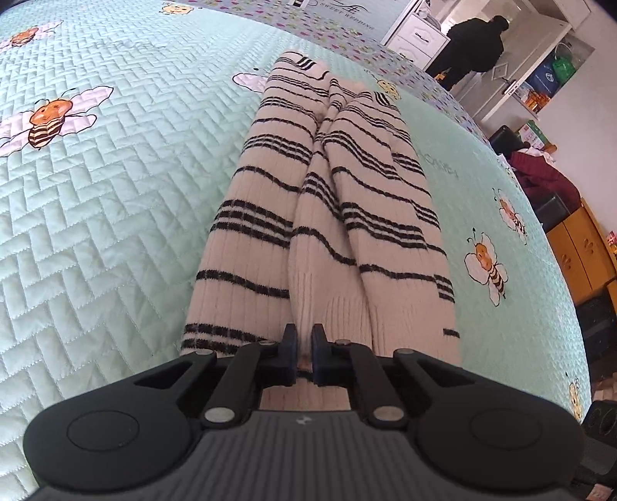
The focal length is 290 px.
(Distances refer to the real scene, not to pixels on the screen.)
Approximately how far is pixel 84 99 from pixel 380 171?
34.0 centimetres

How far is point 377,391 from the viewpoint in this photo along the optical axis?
0.230 ft

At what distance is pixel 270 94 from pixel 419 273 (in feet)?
0.84

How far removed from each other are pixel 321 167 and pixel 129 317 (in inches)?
7.38

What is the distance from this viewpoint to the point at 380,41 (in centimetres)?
170.5

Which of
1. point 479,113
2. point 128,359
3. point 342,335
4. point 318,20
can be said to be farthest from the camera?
point 479,113

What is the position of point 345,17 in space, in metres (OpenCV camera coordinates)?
(0.311, -1.846, 1.555)

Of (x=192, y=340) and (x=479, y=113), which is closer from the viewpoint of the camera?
(x=192, y=340)

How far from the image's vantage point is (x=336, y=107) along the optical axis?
0.32 m

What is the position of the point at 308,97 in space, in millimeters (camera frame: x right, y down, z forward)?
(6, -211, 326)

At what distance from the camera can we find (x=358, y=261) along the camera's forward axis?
20.5 cm

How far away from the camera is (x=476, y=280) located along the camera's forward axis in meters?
0.33

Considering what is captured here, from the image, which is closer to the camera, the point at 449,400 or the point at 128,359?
the point at 449,400

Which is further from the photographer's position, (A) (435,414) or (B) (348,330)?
(B) (348,330)

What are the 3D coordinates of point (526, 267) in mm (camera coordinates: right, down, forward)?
(452, 10, 456)

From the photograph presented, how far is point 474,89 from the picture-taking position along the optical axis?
85.03 inches

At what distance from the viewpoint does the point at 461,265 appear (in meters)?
0.33

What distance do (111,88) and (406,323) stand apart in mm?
387

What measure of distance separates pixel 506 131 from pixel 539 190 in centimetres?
43.7

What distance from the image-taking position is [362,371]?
0.08 meters

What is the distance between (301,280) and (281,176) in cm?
9.2

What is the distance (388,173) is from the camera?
11.65 inches

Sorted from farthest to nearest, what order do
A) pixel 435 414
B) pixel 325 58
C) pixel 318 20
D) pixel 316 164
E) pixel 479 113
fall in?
pixel 479 113, pixel 318 20, pixel 325 58, pixel 316 164, pixel 435 414
